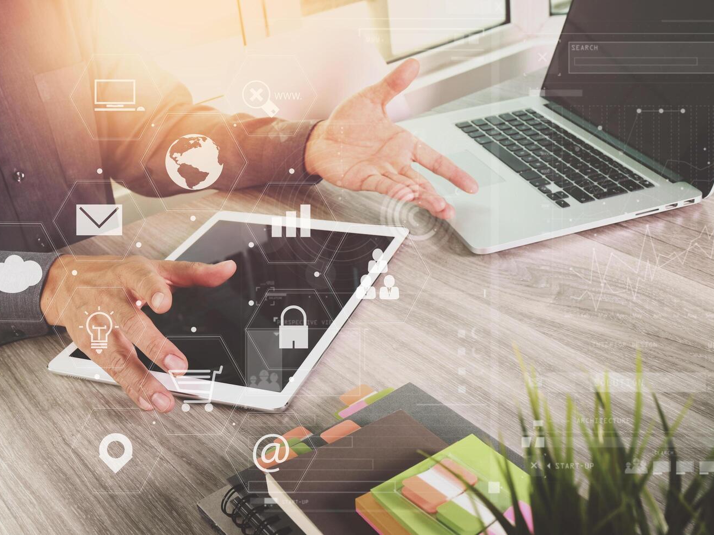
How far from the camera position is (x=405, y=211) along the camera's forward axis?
588 millimetres

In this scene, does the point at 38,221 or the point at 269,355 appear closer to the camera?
the point at 269,355

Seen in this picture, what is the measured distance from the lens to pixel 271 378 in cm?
47

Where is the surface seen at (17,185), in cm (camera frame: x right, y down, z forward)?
(-34, -8, 56)

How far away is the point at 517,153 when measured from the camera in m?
0.57

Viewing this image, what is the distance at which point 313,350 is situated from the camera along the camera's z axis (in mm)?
493

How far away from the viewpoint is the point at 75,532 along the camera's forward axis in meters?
0.40

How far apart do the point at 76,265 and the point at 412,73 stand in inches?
13.9

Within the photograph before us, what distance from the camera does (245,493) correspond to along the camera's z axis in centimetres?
40

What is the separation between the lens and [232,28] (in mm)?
506

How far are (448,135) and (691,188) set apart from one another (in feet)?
0.80

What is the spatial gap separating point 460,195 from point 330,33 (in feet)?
0.65

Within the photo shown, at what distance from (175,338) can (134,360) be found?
0.04 meters

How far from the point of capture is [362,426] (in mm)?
443

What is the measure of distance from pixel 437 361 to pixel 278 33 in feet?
1.08

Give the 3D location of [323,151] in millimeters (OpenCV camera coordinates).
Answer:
(-33, -111, 535)

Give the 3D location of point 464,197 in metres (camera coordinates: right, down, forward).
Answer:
(0.11, -0.07, 0.56)

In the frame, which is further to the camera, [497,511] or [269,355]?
[269,355]

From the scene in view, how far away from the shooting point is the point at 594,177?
21.2 inches

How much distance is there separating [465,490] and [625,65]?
387mm

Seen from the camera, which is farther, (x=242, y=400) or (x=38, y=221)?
(x=38, y=221)

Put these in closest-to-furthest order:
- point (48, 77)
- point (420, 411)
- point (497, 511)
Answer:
point (497, 511) → point (420, 411) → point (48, 77)

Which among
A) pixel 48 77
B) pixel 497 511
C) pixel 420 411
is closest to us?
pixel 497 511
